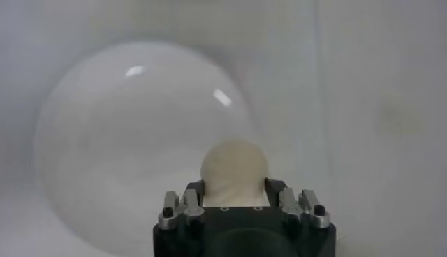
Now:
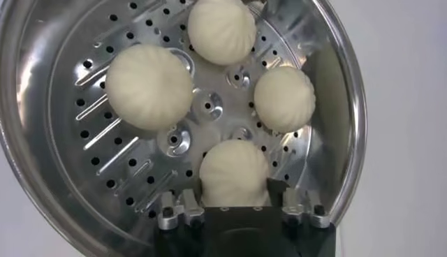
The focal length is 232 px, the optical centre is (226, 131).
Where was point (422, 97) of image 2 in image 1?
out of view
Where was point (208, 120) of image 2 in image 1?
out of view
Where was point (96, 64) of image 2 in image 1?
out of view
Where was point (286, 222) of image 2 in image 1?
on the gripper
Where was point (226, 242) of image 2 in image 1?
on the gripper
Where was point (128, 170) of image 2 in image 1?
out of view
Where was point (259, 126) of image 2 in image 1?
out of view
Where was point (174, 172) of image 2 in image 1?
out of view
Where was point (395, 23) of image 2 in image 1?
out of view
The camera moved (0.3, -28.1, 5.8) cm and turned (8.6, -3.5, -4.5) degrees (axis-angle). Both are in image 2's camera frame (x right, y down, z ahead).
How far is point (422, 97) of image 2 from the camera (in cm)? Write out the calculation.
Same point in image 1: out of view, so can't triangulate
Depth by eye ≈ 35.7 cm
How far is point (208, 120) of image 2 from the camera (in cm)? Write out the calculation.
Same point in image 1: out of view, so can't triangulate
Depth by eye ≈ 24.6 cm
